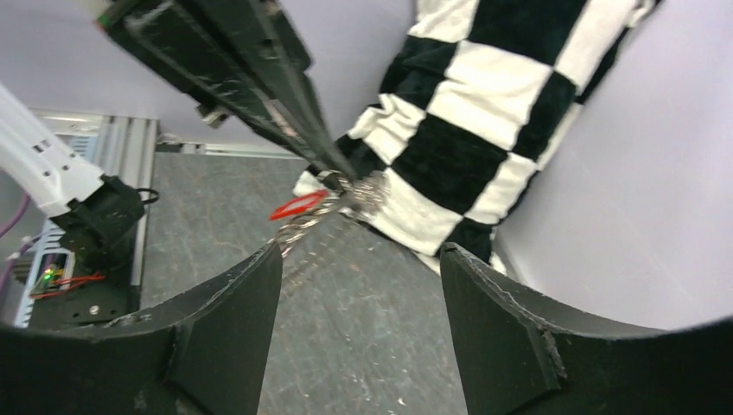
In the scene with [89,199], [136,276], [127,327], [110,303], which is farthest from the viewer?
[136,276]

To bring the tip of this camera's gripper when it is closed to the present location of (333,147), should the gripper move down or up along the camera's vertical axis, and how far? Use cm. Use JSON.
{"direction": "up", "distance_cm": 5.1}

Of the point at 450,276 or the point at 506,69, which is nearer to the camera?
the point at 450,276

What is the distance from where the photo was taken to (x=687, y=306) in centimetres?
55.1

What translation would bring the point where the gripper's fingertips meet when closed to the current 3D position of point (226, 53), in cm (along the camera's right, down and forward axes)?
(-6.4, -9.0, 2.5)

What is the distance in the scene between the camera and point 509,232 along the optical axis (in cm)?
85.7

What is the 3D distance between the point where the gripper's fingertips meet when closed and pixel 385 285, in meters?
0.533

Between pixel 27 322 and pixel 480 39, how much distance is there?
72.7 cm

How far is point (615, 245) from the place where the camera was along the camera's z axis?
64.6cm

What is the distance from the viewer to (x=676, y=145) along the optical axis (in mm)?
565

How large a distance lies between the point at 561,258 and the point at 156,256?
0.729m

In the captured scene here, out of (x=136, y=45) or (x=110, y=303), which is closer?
(x=136, y=45)

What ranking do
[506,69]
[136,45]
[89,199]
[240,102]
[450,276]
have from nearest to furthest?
[450,276], [136,45], [240,102], [89,199], [506,69]

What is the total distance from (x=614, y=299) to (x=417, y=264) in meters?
0.346

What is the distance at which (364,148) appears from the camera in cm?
71.6

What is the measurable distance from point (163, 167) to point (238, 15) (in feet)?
1.949

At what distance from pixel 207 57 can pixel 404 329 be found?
1.804 feet

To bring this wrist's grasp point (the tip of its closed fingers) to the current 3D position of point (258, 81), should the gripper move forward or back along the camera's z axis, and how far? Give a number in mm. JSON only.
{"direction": "forward", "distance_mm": 35}

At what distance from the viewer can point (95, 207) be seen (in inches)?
17.04

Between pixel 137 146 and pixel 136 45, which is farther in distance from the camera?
pixel 137 146

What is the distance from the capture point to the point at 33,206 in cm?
54.7

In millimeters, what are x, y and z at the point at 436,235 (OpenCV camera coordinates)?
(132, 49, 683)

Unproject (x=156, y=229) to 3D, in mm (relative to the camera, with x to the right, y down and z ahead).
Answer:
(-333, 33, 593)

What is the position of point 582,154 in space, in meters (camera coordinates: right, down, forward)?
(0.410, -0.103, 0.700)

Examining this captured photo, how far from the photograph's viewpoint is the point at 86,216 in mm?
419

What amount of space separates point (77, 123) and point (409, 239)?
0.639 meters

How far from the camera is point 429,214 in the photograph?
66.6 centimetres
